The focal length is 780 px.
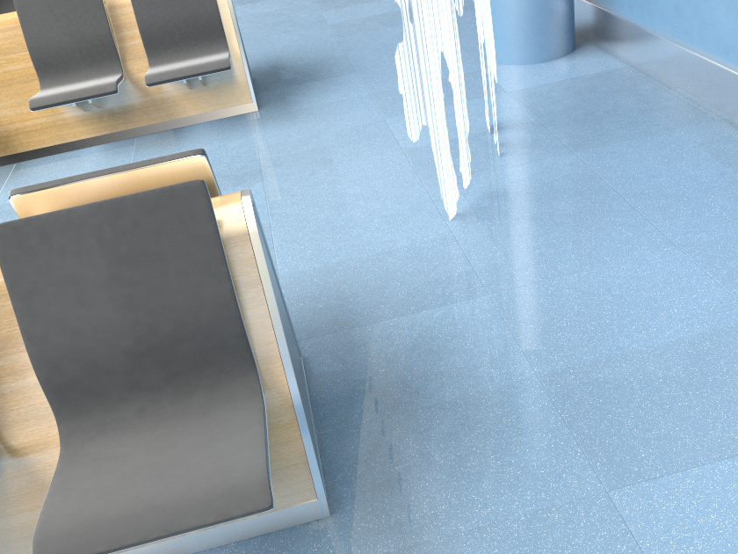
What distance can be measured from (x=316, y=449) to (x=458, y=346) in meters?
0.63

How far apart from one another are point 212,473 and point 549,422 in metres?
1.00

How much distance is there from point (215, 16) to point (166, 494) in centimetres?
377

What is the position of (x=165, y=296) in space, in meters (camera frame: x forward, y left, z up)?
(1.84, 0.48, -0.05)

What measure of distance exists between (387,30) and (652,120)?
2836mm

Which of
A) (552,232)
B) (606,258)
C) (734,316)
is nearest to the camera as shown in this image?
(734,316)

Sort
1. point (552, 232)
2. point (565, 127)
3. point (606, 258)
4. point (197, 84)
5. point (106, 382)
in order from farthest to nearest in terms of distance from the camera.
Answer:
point (197, 84), point (565, 127), point (552, 232), point (606, 258), point (106, 382)

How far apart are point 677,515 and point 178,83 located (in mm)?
4017

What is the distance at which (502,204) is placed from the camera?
11.1 feet

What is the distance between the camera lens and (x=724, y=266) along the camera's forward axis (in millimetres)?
2703

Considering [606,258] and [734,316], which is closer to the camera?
[734,316]

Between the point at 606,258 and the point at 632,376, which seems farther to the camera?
the point at 606,258

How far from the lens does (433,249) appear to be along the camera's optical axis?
3.15m

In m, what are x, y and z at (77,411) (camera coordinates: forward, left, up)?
(1.91, 0.70, -0.33)

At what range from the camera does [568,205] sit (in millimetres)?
3268

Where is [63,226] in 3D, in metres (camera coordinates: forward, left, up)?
(1.80, 0.69, 0.11)

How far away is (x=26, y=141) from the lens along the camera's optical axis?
16.0 feet

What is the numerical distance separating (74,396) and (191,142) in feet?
9.92

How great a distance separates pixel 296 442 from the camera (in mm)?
2017

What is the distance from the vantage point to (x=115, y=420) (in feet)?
6.26

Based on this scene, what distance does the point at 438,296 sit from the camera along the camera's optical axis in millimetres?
2851

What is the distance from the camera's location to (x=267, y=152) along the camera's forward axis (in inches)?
171

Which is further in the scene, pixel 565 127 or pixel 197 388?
pixel 565 127
